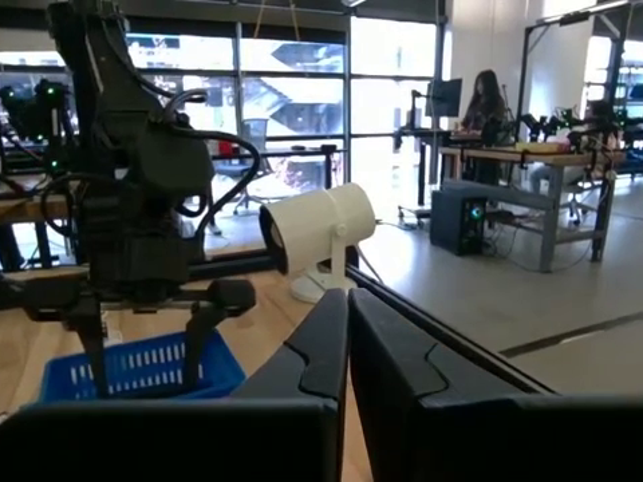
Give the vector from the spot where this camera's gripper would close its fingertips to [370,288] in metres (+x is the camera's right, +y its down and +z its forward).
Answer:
(0.066, 0.054, 0.559)

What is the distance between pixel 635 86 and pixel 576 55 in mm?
1159

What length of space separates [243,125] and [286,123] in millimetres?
424

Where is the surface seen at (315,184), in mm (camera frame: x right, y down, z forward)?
(-64, -571, 4385)

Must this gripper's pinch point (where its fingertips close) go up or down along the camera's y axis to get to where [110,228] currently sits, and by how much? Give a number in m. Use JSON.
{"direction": "up", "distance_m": 0.028}

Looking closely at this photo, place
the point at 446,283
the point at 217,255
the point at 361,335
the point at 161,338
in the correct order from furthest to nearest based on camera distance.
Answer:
the point at 446,283
the point at 217,255
the point at 161,338
the point at 361,335

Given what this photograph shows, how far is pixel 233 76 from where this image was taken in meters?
4.093

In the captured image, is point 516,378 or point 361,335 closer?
point 361,335

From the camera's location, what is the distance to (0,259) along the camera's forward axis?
4.965ft

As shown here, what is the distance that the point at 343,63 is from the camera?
4.364 meters

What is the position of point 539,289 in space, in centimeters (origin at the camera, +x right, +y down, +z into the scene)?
(137.6, 30.9, 278.8)

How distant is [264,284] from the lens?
0.707 m

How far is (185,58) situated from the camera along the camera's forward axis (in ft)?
12.923

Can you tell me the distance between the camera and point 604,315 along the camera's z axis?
241.1cm

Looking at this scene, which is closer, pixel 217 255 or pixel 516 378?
pixel 516 378

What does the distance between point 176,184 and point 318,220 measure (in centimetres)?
29.8

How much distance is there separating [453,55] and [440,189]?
178.6cm

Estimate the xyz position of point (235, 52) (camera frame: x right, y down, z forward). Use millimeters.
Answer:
(-810, -1761, 4049)

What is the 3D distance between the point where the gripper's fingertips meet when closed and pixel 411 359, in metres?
0.040

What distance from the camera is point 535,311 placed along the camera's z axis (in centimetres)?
249.1

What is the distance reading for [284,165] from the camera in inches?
169.44

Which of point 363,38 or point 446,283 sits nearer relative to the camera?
point 446,283

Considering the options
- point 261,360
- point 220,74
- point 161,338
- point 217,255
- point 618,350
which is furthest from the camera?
point 220,74

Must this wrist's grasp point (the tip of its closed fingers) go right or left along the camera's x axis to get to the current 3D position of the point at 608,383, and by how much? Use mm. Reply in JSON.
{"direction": "right", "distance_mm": 1171}

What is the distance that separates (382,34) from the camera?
4.423m

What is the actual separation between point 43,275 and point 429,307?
2163mm
